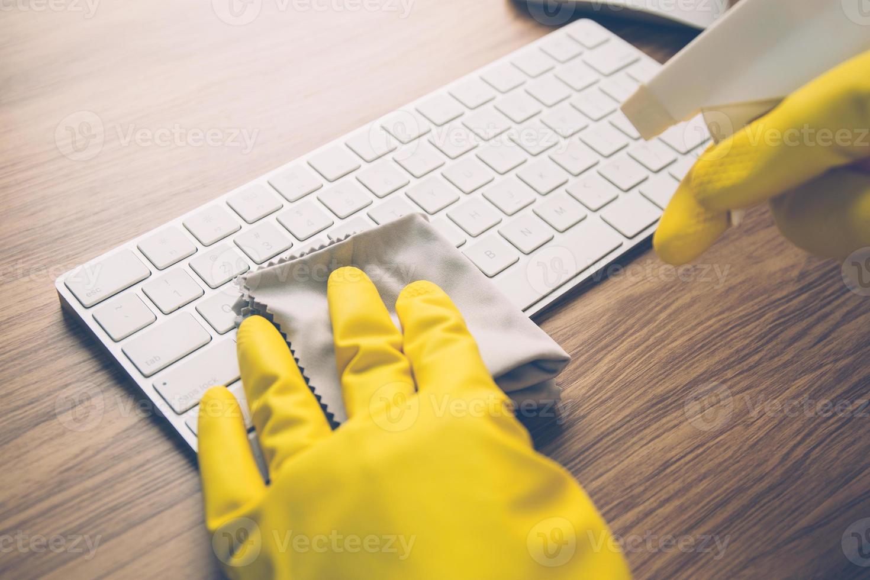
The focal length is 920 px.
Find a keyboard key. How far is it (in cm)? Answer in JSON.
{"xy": [558, 263], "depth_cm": 38.3}
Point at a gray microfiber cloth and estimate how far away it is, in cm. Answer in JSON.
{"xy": [390, 273], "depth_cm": 35.4}
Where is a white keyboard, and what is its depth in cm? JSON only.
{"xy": [431, 161], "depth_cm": 41.9}
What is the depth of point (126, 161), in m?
0.418
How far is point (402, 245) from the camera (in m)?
0.359
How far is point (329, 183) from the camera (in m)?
0.408
